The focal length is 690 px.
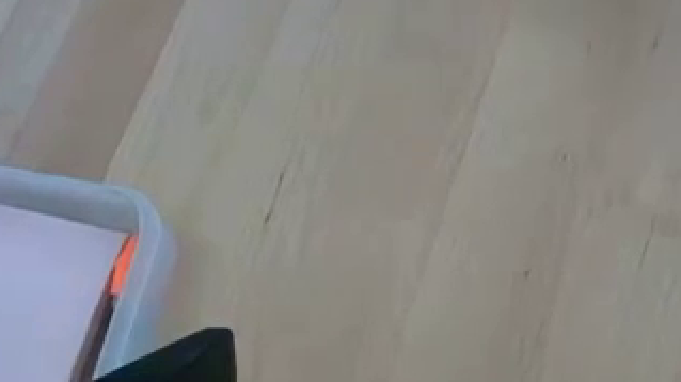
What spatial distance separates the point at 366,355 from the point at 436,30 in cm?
13.6

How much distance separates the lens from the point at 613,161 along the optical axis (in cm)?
25.3

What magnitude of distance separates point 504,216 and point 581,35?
0.083 metres

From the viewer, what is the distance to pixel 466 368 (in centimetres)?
23.8

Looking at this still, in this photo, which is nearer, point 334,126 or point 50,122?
point 334,126

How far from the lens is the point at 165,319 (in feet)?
0.891

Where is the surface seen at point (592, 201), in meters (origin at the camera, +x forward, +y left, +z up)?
(0.250, -0.094, -0.004)

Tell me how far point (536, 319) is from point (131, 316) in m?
0.147

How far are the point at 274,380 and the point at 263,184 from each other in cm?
7.8

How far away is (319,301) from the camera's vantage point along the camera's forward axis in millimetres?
260

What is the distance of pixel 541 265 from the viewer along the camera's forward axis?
24.5cm

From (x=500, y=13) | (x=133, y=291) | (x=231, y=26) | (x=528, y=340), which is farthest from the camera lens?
(x=231, y=26)

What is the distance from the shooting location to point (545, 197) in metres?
0.255

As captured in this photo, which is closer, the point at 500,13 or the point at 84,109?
the point at 500,13

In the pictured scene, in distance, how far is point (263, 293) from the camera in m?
0.266

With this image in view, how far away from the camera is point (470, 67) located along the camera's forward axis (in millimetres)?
281

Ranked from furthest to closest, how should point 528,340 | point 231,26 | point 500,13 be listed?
point 231,26 → point 500,13 → point 528,340

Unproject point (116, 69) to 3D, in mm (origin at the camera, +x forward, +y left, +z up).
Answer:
(319, 96, 52)

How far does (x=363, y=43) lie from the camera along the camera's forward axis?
296mm

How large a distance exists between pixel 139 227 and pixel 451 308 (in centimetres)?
12.1

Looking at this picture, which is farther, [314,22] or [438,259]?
[314,22]

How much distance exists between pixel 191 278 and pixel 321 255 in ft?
0.171

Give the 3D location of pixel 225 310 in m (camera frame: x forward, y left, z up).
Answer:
(0.267, 0.043, -0.046)
